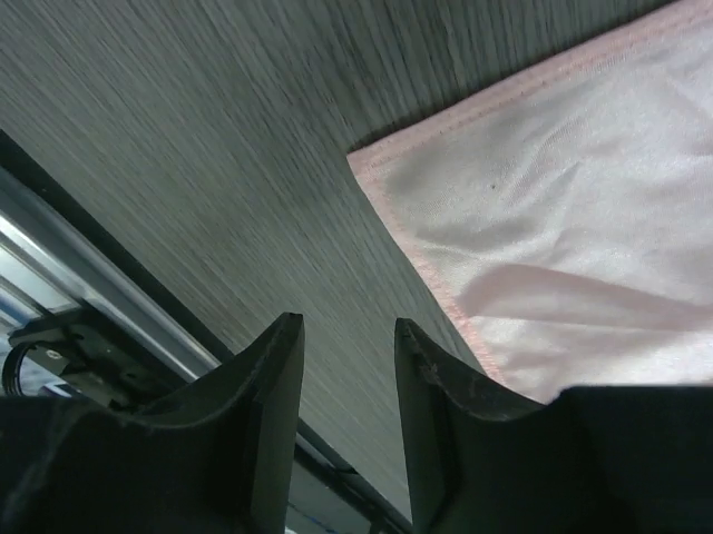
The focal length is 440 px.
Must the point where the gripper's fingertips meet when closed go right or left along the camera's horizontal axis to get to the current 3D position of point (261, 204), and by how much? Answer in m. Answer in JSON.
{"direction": "left", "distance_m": 0.033}

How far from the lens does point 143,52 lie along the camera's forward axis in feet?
0.425

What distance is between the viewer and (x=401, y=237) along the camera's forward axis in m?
0.169

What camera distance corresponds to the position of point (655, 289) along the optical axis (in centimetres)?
17.1

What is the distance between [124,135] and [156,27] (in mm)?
42

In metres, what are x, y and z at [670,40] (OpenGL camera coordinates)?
(0.080, 0.059, -0.111)

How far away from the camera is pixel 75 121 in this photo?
0.490ft

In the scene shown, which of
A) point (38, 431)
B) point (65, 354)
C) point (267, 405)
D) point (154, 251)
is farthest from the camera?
point (65, 354)

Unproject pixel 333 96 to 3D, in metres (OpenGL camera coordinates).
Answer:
(-0.007, 0.053, -0.132)

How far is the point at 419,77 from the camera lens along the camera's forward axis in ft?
0.410

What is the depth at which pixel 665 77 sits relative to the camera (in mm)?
117

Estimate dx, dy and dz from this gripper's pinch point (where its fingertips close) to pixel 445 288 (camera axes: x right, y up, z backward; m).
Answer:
(0.040, 0.010, -0.036)

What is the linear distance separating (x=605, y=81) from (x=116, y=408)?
0.313 m

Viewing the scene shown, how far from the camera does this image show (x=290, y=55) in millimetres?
125

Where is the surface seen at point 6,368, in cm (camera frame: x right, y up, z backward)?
(-21.2, -6.0, -26.1)

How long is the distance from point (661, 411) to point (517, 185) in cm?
12.3

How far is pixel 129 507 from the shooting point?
42 mm

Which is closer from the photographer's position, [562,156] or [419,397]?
[419,397]

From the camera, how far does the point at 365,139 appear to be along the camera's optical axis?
14.2cm

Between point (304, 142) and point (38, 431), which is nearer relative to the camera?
point (38, 431)

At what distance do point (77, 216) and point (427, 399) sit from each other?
19.4 cm

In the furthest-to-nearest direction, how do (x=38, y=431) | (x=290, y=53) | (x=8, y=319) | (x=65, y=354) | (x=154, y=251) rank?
(x=65, y=354)
(x=8, y=319)
(x=154, y=251)
(x=290, y=53)
(x=38, y=431)

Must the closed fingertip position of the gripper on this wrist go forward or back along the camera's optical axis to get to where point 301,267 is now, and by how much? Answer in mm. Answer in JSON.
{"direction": "forward", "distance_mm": 38}

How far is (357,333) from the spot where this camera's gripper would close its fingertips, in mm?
68

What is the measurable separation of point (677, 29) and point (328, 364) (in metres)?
0.198

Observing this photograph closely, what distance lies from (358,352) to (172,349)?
115 mm

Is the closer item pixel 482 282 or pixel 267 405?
pixel 267 405
